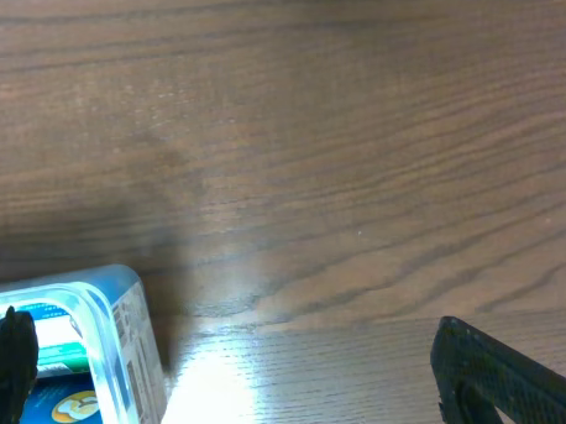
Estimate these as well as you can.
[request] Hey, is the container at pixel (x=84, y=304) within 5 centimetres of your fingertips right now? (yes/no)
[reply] No
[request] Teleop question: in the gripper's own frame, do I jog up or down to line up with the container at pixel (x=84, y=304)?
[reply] Down
